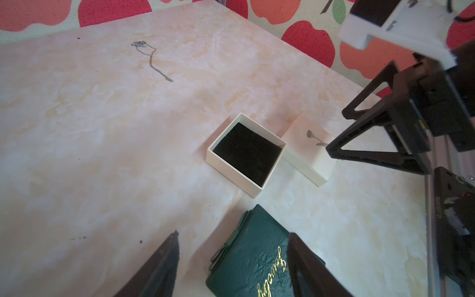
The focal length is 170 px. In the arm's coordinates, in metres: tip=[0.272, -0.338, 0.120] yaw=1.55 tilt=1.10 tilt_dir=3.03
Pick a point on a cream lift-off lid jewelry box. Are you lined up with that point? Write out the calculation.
Cream lift-off lid jewelry box: pixel (231, 170)
Going straight down, the gripper lands at: (219, 252)
Error right in the picture ~ 0.011 m
Error up in the picture ~ 0.086 m
Picture right, in the arm's axes = (cos(yaw), sin(yaw)) = (cos(1.55), sin(1.55)) = (0.021, 1.000)
Picture up, in the arm's axes = (-sin(yaw), cos(yaw)) = (-1.000, 0.021)
Move = error right * picture right + error up * picture up = 0.011 * (0.021, 1.000) + 0.086 * (-1.000, 0.021) = (-0.086, 0.013) m
New position = tip + move = (0.272, -0.338) + (-0.086, 0.013) = (0.186, -0.325) m
Distance to move = sqrt((-0.086)**2 + 0.013**2) = 0.087 m
Lined up (within 0.02 m)? 0.087 >= 0.02, so no
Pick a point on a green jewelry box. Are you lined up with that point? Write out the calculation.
Green jewelry box: pixel (251, 262)
Going straight down, the gripper lands at: (219, 252)
Error right in the picture ~ 0.030 m
Error up in the picture ~ -0.007 m
Picture right, in the arm's axes = (cos(yaw), sin(yaw)) = (cos(1.55), sin(1.55)) = (0.021, 1.000)
Picture up, in the arm's axes = (-sin(yaw), cos(yaw)) = (-1.000, 0.021)
Move = error right * picture right + error up * picture up = 0.030 * (0.021, 1.000) + (-0.007) * (-1.000, 0.021) = (0.008, 0.030) m
New position = tip + move = (0.272, -0.338) + (0.008, 0.030) = (0.280, -0.308) m
Distance to move = sqrt(0.008**2 + 0.030**2) = 0.031 m
Lined up (within 0.02 m)? 0.031 >= 0.02, so no
